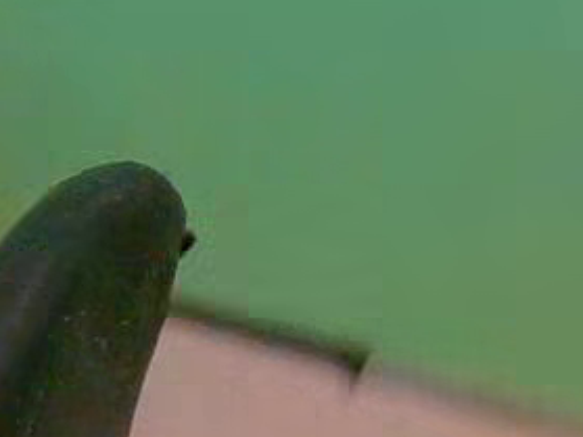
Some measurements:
* **depth at the surface at [101, 291]:** 8.0 centimetres.
* **viewer distance to the surface at [368, 419]:** 39.4 centimetres.
* **far object the surface at [535, 57] vs the surface at [78, 375]:** The surface at [535, 57].
* **the surface at [57, 398] depth from viewpoint:** 7.2 centimetres.
